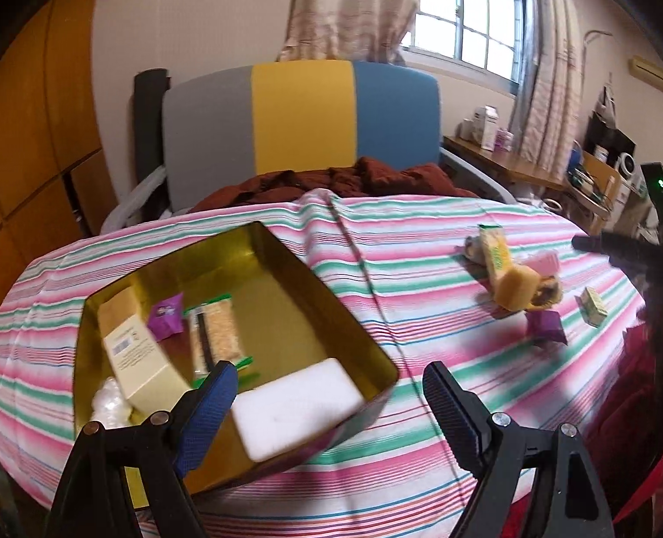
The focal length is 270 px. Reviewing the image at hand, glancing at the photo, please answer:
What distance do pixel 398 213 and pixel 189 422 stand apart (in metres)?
0.487

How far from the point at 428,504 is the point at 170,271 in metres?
0.385

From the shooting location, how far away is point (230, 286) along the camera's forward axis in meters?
0.328

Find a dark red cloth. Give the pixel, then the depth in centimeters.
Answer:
[336, 180], 84.5 centimeters

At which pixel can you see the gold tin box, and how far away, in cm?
[267, 263], 35.8 cm

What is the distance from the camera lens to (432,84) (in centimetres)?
88.4

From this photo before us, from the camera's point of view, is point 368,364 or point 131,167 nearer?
point 368,364

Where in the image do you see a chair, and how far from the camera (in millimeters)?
(301,128), 890 millimeters

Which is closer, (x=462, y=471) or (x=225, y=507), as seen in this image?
(x=225, y=507)

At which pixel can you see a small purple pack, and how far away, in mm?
[164, 317], 248 mm

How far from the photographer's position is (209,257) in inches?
13.25

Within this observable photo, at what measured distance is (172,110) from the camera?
78.0 centimetres

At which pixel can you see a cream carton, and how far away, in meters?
(132, 345), 0.189 meters

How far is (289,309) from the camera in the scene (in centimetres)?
29.9

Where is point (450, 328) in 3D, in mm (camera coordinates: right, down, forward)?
(138, 67, 283)

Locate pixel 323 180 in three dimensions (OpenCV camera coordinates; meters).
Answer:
(-0.028, -0.304, 0.882)

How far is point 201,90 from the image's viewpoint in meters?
0.772

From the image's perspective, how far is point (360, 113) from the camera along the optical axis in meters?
0.892

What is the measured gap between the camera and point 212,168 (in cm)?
90.7

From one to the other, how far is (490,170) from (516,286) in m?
0.933

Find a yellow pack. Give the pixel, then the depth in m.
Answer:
[517, 289], 0.273 m

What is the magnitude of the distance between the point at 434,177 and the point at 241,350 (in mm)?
563

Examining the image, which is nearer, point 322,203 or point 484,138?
point 322,203
